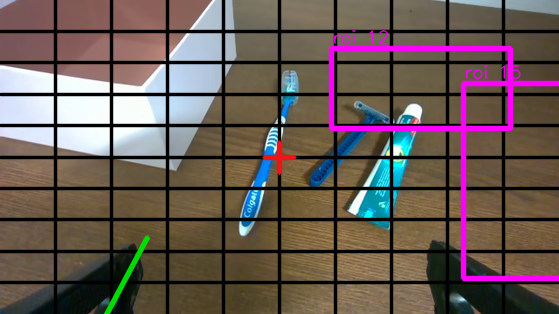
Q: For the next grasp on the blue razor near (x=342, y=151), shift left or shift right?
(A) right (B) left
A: (A) right
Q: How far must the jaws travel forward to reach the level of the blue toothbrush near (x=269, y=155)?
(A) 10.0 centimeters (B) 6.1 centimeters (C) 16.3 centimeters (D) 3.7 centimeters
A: (C) 16.3 centimeters
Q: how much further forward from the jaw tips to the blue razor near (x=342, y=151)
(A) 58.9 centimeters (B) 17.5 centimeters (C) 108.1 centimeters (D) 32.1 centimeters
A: (B) 17.5 centimeters
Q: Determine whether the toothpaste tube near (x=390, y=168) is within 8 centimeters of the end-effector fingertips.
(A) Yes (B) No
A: (B) No
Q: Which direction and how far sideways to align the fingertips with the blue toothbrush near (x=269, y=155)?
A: 0.8 centimeters to the left.
